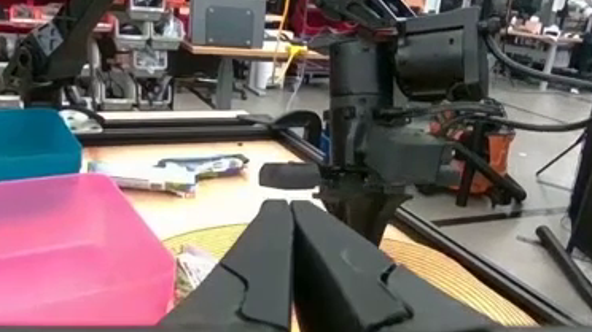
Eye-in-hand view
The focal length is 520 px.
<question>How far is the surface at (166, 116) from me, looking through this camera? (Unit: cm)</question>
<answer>84.0 centimeters</answer>
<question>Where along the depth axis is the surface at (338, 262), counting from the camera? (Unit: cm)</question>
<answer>7.6 centimeters</answer>
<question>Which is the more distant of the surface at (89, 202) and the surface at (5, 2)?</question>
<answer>the surface at (5, 2)</answer>
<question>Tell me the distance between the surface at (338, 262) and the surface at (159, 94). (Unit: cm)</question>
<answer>236.2 centimeters</answer>
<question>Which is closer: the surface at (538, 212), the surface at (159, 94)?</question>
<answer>the surface at (159, 94)</answer>
